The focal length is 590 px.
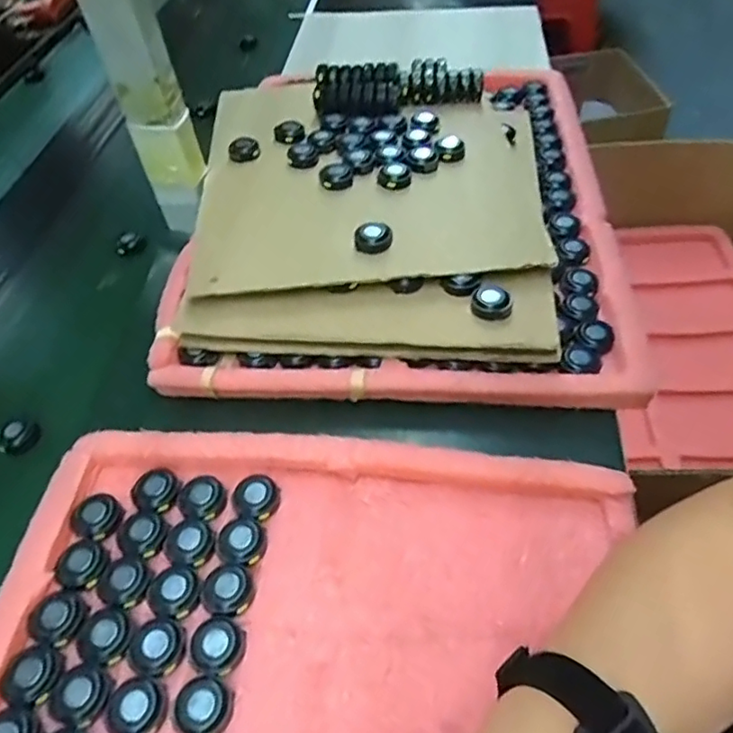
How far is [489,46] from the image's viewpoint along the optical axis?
3.107 ft

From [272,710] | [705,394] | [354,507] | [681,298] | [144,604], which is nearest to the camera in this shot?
[272,710]

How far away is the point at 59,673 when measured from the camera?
32.8cm

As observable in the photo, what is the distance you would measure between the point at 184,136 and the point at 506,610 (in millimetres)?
469

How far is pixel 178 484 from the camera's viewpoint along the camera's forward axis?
402 mm

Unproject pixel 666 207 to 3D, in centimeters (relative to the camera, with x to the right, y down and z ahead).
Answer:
(47.0, -24.9, 92.6)

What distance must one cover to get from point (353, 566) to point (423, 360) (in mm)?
166

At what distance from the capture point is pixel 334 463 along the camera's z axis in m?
0.391

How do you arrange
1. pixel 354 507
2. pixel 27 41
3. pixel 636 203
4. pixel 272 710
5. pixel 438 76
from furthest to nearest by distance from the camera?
pixel 27 41 > pixel 636 203 > pixel 438 76 > pixel 354 507 > pixel 272 710

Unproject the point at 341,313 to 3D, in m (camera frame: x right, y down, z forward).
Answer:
(-0.019, -0.041, 0.460)

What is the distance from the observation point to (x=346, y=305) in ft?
1.527

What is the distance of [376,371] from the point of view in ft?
1.452

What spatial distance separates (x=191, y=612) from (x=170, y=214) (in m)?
0.380

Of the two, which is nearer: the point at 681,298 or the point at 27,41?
the point at 681,298

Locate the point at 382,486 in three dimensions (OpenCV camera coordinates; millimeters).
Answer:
(11, 81, 396)

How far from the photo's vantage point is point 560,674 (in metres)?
0.260

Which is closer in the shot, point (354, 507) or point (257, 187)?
point (354, 507)

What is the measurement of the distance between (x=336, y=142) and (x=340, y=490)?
35.8cm

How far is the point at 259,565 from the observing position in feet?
1.197

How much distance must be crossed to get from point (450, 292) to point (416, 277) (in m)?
0.029

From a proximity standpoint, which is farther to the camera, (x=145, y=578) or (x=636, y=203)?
(x=636, y=203)

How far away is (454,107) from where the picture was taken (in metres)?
0.624

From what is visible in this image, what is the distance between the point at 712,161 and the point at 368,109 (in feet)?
1.786
